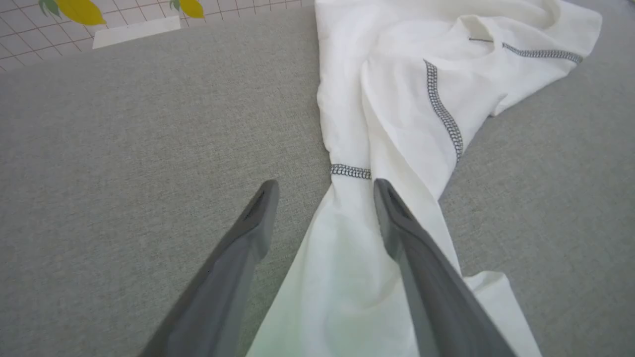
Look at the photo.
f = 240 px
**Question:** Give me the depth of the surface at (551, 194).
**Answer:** around 18.0 centimeters

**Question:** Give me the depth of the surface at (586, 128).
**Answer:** around 21.3 centimeters

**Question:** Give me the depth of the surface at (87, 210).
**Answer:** around 16.2 centimeters

